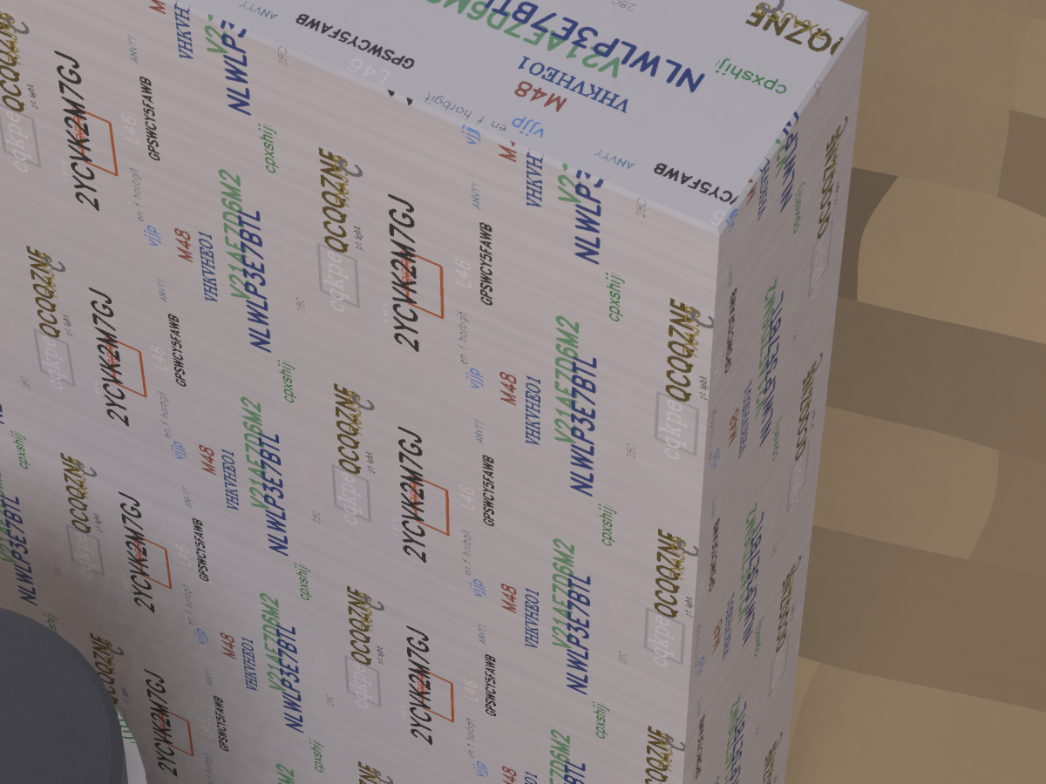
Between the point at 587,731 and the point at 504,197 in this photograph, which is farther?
the point at 587,731

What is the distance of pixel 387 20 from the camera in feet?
2.101

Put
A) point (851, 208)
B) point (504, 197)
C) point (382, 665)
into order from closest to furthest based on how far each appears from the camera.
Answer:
point (504, 197)
point (382, 665)
point (851, 208)

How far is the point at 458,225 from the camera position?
0.649 m

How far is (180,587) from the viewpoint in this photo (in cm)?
79.7

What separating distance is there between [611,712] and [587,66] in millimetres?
160

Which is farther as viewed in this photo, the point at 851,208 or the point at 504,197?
the point at 851,208

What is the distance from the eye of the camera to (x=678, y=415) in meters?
0.658

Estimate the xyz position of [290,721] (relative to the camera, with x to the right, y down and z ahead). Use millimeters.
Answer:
(-49, 70, 817)

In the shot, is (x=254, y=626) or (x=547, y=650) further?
(x=254, y=626)

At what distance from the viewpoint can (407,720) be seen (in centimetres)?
79.0

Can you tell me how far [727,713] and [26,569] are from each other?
0.531 feet

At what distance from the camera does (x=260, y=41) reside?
2.095 feet

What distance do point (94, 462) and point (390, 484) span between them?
0.080 metres

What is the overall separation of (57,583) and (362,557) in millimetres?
101

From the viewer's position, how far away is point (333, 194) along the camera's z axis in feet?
2.168

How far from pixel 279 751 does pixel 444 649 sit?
8.4 centimetres

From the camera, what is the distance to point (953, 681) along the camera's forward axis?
898 millimetres

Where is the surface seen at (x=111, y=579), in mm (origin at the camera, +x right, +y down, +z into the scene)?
(-86, 39, 810)

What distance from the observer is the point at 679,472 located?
67.1 cm

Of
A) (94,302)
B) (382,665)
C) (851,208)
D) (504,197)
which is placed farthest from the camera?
(851,208)

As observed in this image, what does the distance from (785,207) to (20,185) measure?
15.2cm

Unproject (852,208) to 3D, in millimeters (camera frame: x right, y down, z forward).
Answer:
(84, -47, 982)
